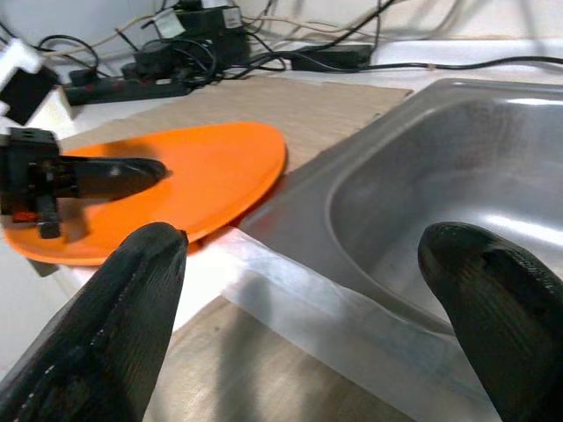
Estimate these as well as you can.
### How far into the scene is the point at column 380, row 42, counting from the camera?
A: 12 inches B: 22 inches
B

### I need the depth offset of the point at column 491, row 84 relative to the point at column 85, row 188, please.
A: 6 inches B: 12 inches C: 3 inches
A

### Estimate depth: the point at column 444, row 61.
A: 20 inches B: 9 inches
A

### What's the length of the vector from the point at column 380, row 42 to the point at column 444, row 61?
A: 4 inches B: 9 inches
A

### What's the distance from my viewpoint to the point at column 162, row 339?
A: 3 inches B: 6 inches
A

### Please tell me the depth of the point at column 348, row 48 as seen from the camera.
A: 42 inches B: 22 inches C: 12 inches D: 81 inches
B

